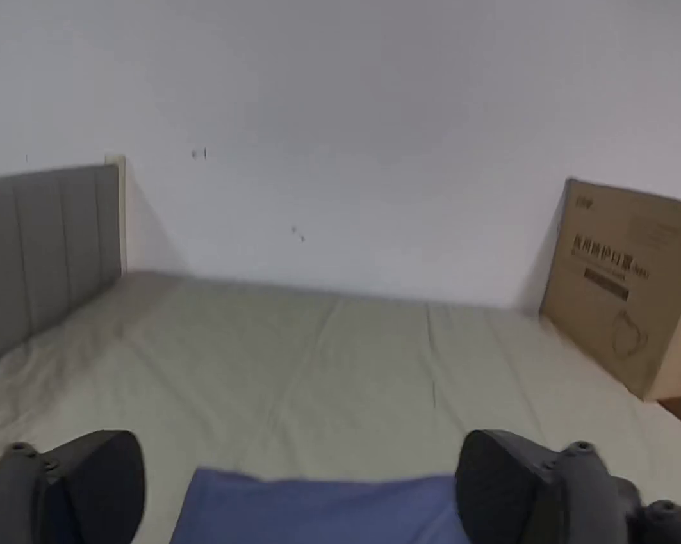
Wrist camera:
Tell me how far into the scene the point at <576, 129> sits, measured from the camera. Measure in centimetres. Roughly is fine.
It's about 106 centimetres away.
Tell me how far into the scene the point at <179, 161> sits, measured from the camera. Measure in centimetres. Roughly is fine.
It's about 101 centimetres away.
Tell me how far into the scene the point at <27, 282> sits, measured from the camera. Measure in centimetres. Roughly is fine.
It's about 58 centimetres away.
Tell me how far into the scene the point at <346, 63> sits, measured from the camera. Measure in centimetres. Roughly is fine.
It's about 96 centimetres away.
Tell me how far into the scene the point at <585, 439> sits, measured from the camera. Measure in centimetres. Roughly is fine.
It's about 54 centimetres away.
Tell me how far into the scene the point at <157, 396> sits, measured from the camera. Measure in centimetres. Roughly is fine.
It's about 53 centimetres away.
